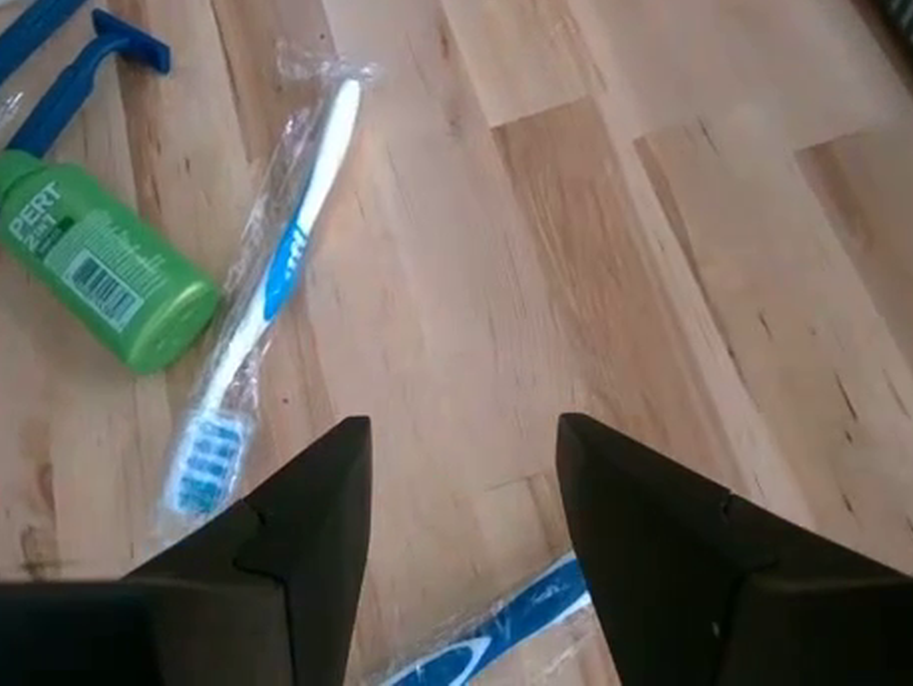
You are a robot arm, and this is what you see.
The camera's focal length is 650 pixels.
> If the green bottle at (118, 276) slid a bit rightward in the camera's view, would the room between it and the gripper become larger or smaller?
smaller
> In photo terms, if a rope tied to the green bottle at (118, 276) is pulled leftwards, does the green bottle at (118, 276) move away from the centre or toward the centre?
away from the centre
